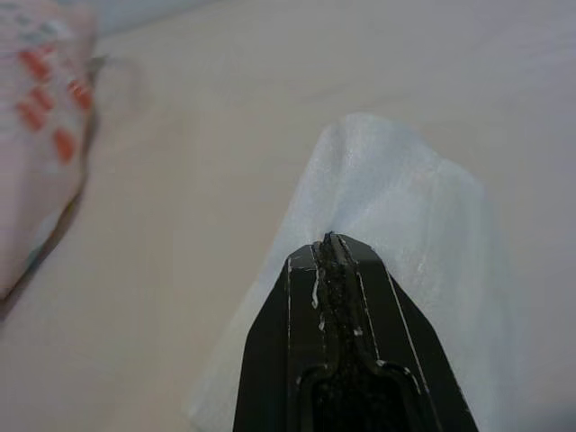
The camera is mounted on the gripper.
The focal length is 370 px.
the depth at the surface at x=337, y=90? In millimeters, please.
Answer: 350mm
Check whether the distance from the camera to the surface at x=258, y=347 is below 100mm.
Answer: yes
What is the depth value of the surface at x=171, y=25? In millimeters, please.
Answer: 745mm
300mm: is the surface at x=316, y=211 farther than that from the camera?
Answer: no
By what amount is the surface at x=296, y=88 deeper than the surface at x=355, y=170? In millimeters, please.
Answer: 251mm
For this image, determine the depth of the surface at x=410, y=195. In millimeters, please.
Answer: 126mm
